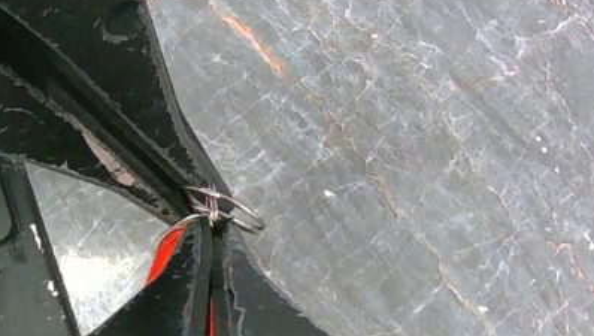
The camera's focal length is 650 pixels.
Pick the farther one: the surface at (x=279, y=256) or the surface at (x=3, y=87).

The surface at (x=279, y=256).

Pick the farther one: the surface at (x=124, y=82) or the surface at (x=144, y=193).

The surface at (x=144, y=193).

From the camera, how far is the surface at (x=306, y=208)?

37.8 centimetres.

Less than 20 centimetres between the lens and the surface at (x=260, y=38)?

No.

depth of the surface at (x=276, y=209)

37.7 centimetres.

